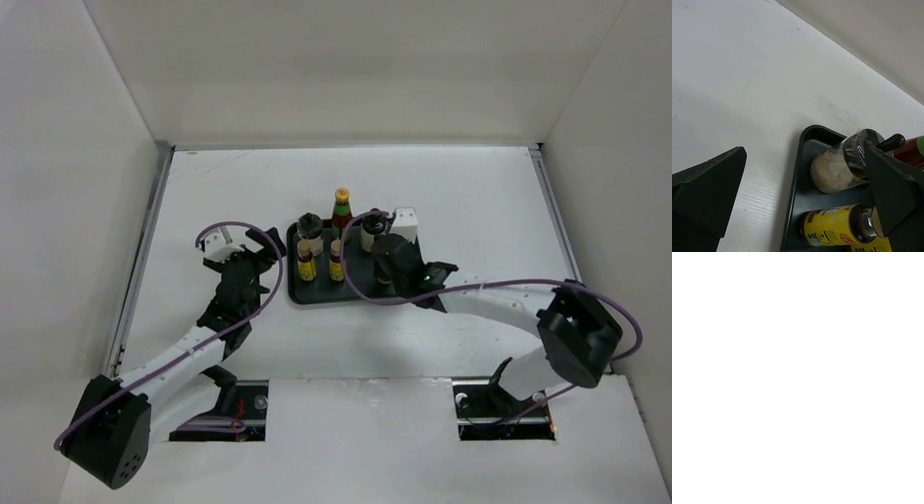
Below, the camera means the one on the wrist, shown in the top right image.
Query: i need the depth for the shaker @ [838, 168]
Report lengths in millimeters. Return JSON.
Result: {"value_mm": 257}
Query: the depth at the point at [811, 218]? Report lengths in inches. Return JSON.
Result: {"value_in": 9.9}
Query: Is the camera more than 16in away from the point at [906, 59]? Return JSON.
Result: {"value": true}
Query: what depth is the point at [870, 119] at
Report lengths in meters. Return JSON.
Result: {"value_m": 0.449}
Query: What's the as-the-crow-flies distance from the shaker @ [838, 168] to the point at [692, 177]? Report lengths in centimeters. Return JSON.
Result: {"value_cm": 19.5}
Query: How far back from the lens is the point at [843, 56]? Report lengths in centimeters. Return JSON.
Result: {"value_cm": 51.0}
